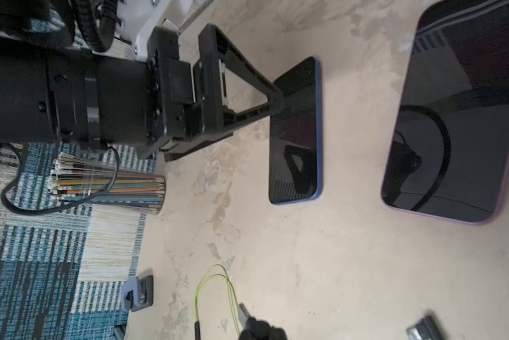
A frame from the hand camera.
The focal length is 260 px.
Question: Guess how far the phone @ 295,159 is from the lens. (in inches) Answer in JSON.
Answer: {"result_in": 11.3}

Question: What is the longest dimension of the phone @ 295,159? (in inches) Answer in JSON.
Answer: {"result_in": 5.9}

